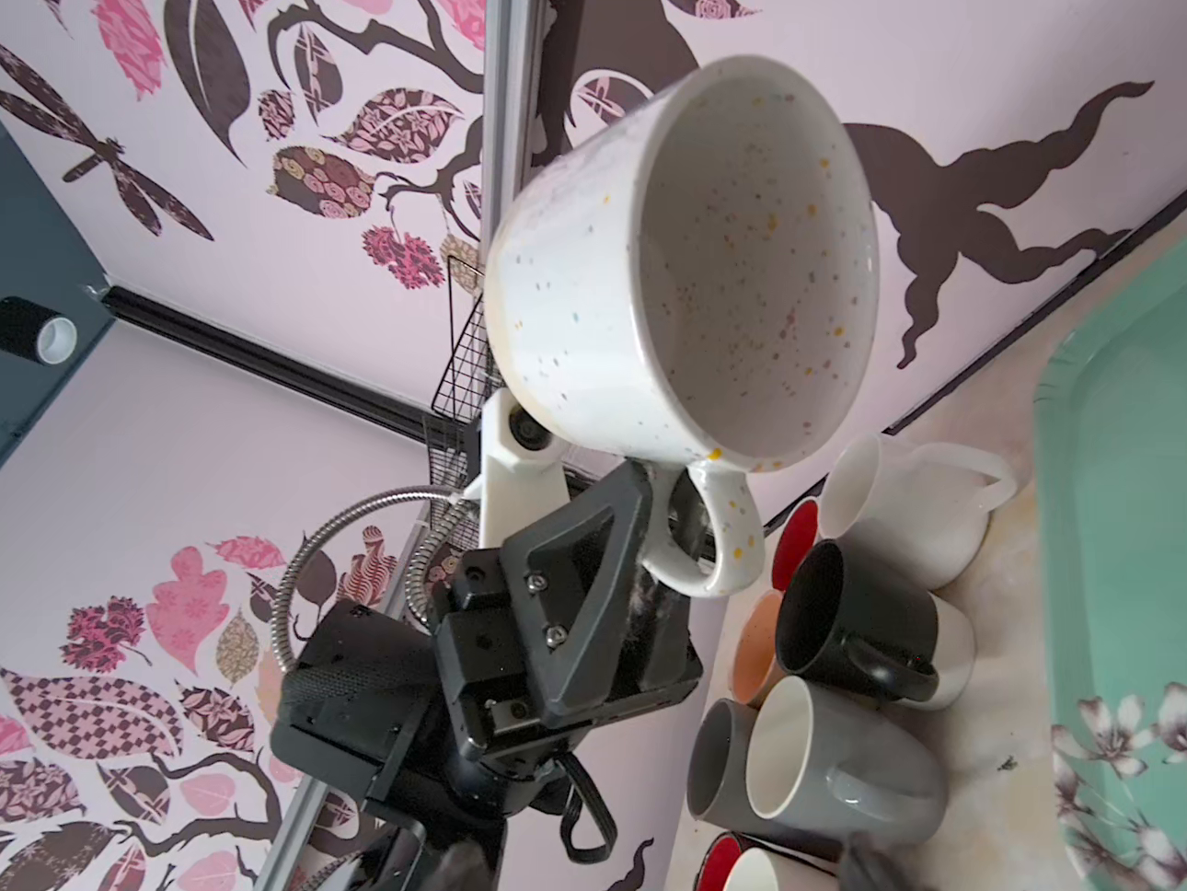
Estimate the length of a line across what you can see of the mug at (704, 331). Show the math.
Physical size ≈ 10.4 cm
Opposite edges: (565, 439), (870, 205)
Size in pixels = sqrt((870 - 565)^2 + (439 - 205)^2) = 384 px
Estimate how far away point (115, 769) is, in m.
0.701
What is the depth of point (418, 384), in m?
0.855
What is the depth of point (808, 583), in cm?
44.0
